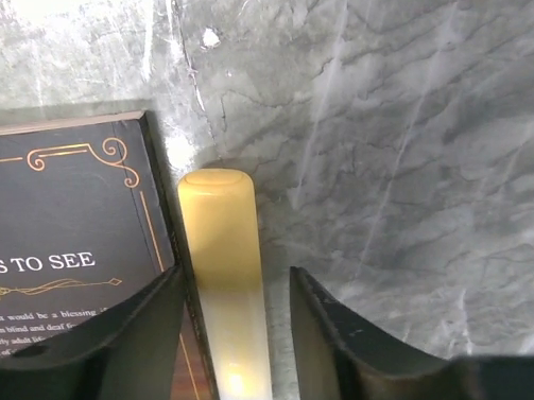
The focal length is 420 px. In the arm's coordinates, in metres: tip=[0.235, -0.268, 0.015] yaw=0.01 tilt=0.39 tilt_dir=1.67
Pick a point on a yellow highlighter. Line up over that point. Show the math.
Yellow highlighter: pixel (216, 196)
Spot straight below the gripper: (236, 274)
Offset right in the picture: about -0.006 m
Offset up in the picture: about 0.034 m
Picture right, in the arm's axes = (cos(yaw), sin(yaw)) = (cos(0.01), sin(0.01)) = (1.000, 0.010)
Picture up, in the arm's axes = (-sin(yaw), cos(yaw)) = (-0.010, 1.000)
Move = offset right * picture right + offset up * picture up = -0.006 * (1.000, 0.010) + 0.034 * (-0.010, 1.000) = (-0.006, 0.034) m
Goal = tip + move = (0.235, -0.268) + (-0.006, 0.034) = (0.229, -0.234) m
Distance to move = sqrt((-0.006)^2 + 0.034^2) = 0.035 m
Already lined up (within 0.02 m)? 0.035 >= 0.02, so no
